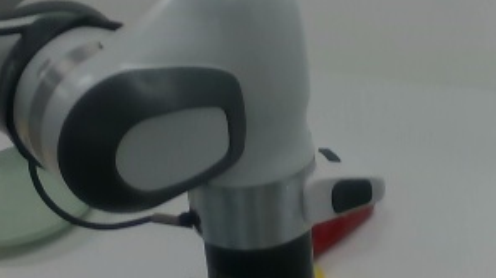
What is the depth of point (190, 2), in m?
0.58
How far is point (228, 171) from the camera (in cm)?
62.9
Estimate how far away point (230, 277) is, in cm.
67.7
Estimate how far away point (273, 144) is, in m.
0.63
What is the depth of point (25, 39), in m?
0.63
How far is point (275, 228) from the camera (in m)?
0.65
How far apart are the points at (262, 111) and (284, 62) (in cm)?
3.2
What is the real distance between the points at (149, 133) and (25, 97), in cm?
8.8
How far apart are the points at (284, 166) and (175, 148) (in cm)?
9.0
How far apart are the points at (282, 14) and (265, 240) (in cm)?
14.9
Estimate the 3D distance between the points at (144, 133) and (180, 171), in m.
0.03
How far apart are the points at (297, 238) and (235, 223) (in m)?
0.06
